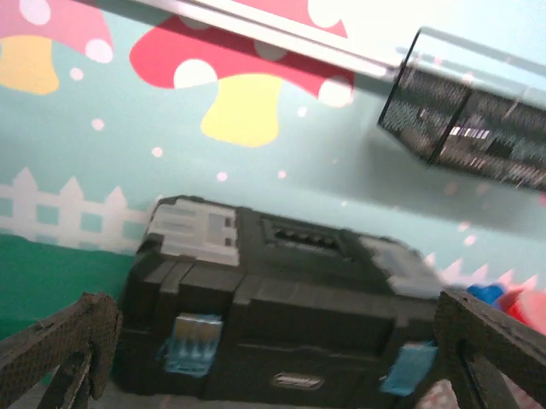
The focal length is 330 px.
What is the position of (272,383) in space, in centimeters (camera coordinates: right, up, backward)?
(-0.7, -20.9, -39.4)

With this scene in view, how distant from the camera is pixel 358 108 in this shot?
483mm

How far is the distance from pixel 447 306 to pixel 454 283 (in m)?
0.65

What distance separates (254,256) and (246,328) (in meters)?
0.08

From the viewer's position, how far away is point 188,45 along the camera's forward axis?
417mm

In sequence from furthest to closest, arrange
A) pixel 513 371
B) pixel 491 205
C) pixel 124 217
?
1. pixel 491 205
2. pixel 124 217
3. pixel 513 371

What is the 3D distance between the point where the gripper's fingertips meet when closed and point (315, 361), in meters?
0.32

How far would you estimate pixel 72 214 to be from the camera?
0.49 m

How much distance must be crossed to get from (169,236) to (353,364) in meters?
0.26

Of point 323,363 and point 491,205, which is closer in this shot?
point 323,363

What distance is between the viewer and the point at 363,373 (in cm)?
40.1

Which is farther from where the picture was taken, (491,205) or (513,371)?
(491,205)

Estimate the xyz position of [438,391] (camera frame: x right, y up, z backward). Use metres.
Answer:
(0.221, -0.253, -0.454)

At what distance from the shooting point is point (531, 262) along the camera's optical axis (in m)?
0.66

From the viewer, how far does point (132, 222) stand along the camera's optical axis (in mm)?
508

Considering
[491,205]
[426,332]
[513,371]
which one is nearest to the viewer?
[513,371]

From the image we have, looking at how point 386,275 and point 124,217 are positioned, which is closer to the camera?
point 386,275

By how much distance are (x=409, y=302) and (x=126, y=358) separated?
0.32 meters

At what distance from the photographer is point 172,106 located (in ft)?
1.46

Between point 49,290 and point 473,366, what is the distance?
18.63 inches

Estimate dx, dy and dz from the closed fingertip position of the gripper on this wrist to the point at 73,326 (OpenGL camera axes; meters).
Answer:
(-0.048, 0.006, 0.019)

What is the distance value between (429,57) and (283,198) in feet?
0.92

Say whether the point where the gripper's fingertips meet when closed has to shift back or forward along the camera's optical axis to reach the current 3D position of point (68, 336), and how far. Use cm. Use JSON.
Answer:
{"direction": "back", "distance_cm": 2.0}

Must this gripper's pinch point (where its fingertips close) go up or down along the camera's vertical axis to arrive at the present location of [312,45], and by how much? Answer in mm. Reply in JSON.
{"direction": "up", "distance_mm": 226}

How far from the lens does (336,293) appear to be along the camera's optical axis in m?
0.36

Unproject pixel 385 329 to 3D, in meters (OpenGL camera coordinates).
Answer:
(0.122, -0.138, -0.376)

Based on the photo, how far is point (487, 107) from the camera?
344 millimetres
